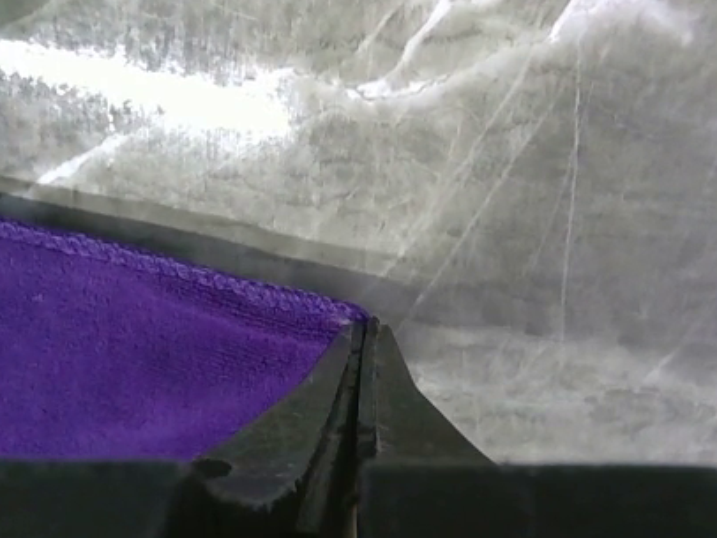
- depth difference (point 316,235 farther than point 562,150): 21mm.
- point 316,235 ↔ point 269,207 distance: 12mm.
- point 76,233 depth from viewpoint: 165mm.
